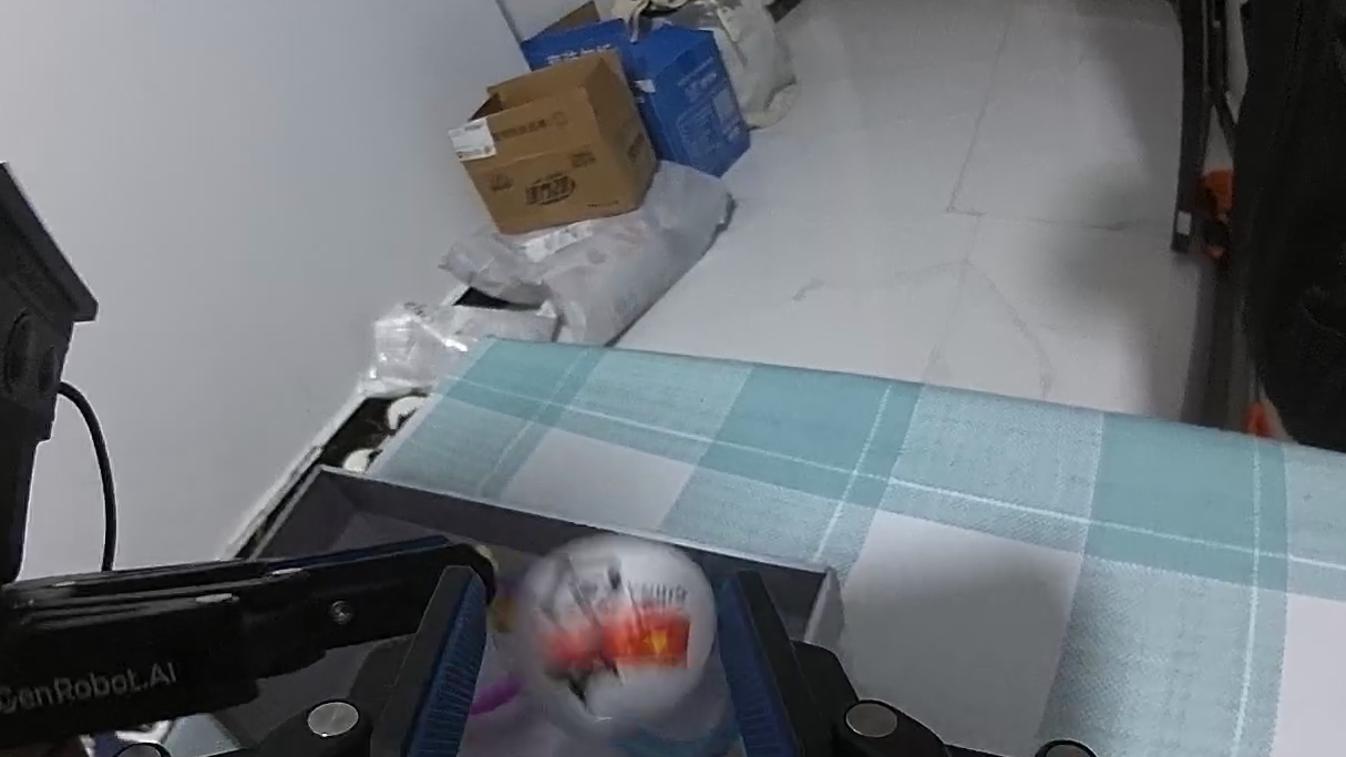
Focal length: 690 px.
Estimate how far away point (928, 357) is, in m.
0.781
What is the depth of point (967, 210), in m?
0.943
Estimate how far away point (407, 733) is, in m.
0.075
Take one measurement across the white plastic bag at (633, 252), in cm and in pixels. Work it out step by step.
Physical size ~ 38.8 cm
Edges: (507, 300), (725, 219)
Apparent size = sqrt((725 - 507)**2 + (300 - 219)**2) = 233 px
